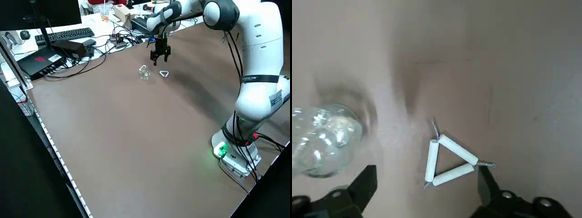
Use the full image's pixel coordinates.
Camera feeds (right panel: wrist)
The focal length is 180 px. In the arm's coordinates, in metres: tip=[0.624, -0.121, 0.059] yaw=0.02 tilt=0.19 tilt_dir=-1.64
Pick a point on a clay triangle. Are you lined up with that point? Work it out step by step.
Clay triangle: at (453, 174)
Going straight down, the gripper lands at: (432, 136)
Gap right in the picture ~ 0.027 m
Gap up in the picture ~ -0.052 m
Picture right, in the arm's axes = (cos(yaw), sin(yaw)) = (cos(0.02), sin(0.02)) = (1.000, 0.020)
Picture up, in the arm's axes = (-sin(yaw), cos(yaw)) = (-0.020, 1.000)
Move = gap right * picture right + gap up * picture up = 0.027 * (1.000, 0.020) + (-0.052) * (-0.020, 1.000) = (0.028, -0.051) m
Target = tip + move = (0.624, -0.121) + (0.028, -0.051) = (0.652, -0.172) m
Length of the move = sqrt(0.028**2 + (-0.051)**2) = 0.058 m
Lined up (within 0.02 m)? 0.058 >= 0.02, so no
